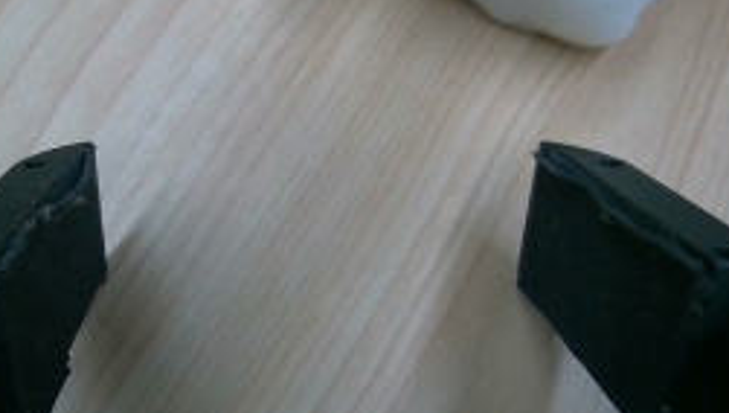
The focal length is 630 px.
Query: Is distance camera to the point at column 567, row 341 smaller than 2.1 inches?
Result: Nope
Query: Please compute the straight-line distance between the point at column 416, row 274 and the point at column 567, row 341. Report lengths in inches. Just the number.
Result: 1.0
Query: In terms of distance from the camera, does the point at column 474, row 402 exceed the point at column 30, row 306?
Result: Yep
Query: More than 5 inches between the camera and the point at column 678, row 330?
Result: Nope
